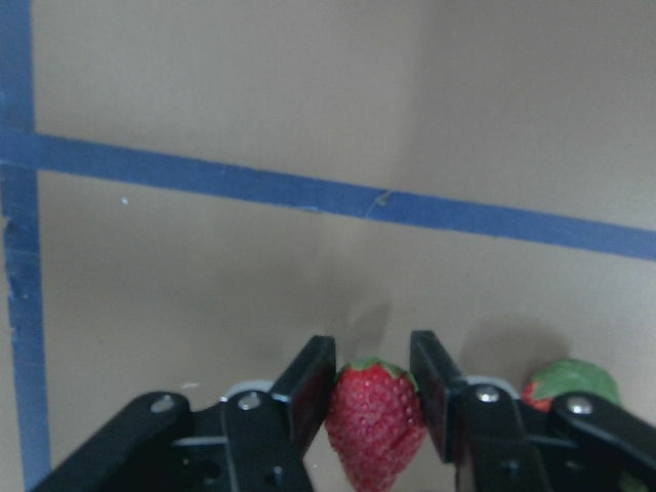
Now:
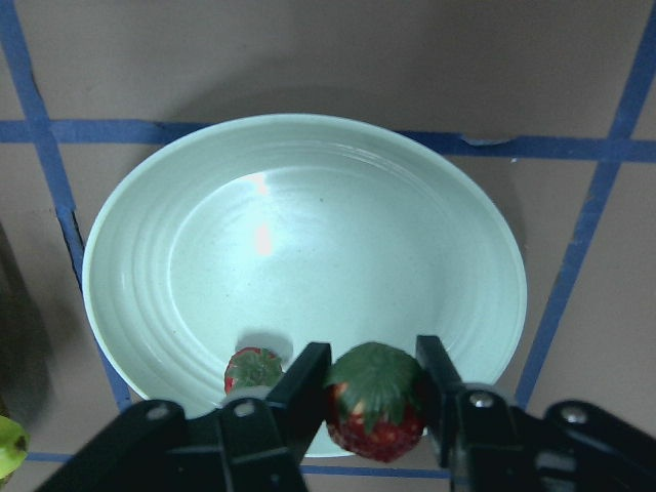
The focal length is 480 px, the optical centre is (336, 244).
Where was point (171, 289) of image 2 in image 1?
out of view
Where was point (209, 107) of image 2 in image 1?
out of view
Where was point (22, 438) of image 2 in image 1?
out of view
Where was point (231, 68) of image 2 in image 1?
out of view
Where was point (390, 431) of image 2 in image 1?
moved
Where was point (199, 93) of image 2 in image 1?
out of view
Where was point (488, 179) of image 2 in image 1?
out of view
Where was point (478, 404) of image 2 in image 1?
on the gripper
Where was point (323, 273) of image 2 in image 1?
out of view
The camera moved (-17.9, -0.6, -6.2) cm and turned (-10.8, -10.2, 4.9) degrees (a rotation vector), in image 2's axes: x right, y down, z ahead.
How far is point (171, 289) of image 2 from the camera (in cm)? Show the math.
Same point in image 1: out of view, so can't triangulate
Depth ≈ 23.1 cm
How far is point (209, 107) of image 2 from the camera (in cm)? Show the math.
Same point in image 1: out of view, so can't triangulate
Depth ≈ 18.9 cm
